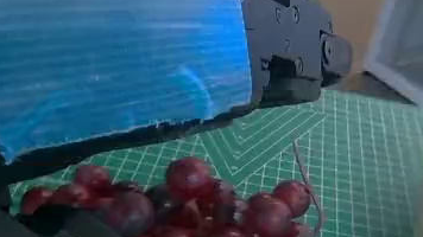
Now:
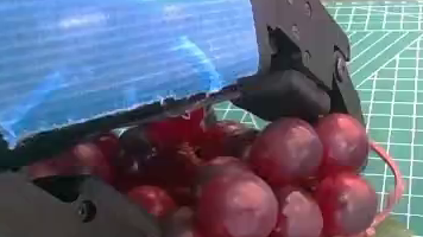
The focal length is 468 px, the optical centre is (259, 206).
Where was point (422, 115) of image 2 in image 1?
[326, 176]
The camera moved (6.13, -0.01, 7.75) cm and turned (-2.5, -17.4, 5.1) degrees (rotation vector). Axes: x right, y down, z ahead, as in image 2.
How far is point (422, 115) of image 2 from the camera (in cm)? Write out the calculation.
Same point in image 1: (326, 176)
Lens distortion: small
Without the rotation = (326, 176) rotated by (2.5, 17.4, -5.1) degrees = (479, 138)
Disparity in x = 479 - 422 = 57 px
Pixels from centre = 479 - 259 = 220 px
Depth = (focal length * move right - pixels from centre * move ahead) / disparity = (468 * 6.13 - 220 * 7.75) / 57 = (2868.84 - 1705) / 57 = 1163.84 / 57 = 20.4 cm
